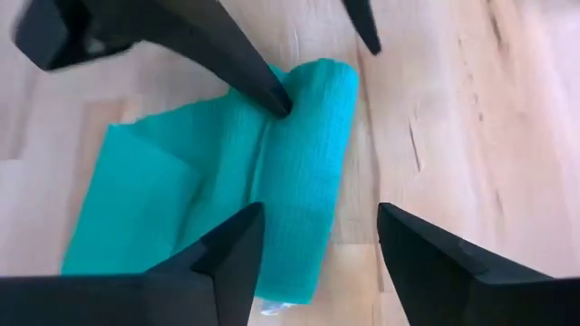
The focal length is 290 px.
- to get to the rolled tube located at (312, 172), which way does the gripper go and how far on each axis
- 0.3 centimetres left, then 0.6 centimetres up, then 2.6 centimetres forward.
